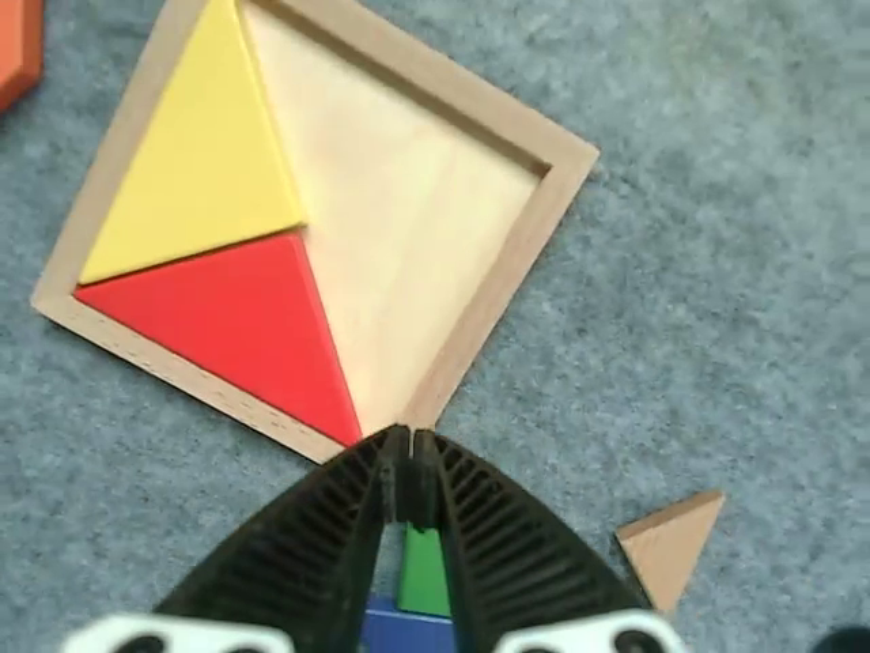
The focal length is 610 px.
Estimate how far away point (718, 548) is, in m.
0.20
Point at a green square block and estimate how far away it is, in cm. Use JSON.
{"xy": [424, 578], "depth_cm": 19.3}
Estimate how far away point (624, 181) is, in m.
0.18
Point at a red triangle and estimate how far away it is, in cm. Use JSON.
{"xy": [237, 309], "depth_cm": 17.7}
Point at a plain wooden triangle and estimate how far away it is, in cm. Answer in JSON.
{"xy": [662, 543], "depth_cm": 18.9}
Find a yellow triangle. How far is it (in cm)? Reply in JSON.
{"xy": [207, 184], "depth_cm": 17.1}
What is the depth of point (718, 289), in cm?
18.4
